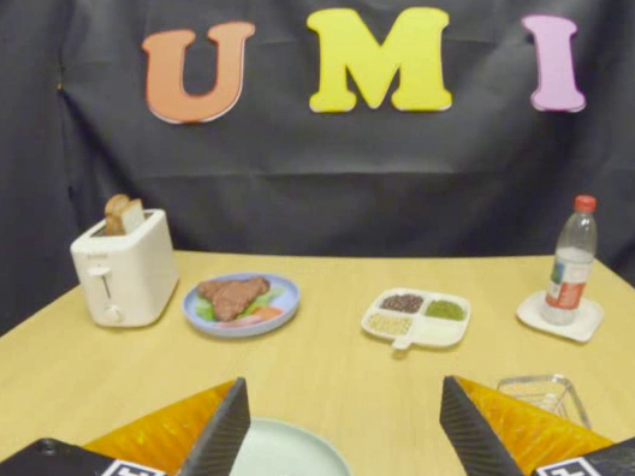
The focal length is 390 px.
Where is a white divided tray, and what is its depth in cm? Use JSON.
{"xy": [431, 331], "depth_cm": 51.6}
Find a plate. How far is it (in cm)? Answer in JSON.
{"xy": [280, 451], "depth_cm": 29.1}
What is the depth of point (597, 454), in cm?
6.3
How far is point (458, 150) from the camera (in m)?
0.892
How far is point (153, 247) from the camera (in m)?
0.578
